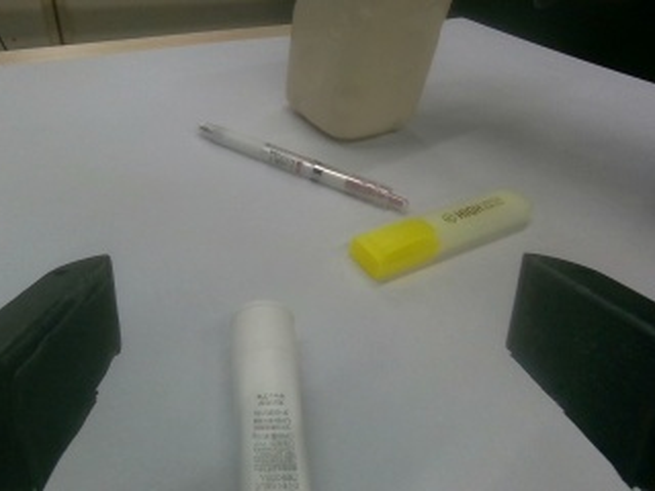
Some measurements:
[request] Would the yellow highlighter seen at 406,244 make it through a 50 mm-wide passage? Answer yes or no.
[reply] Yes
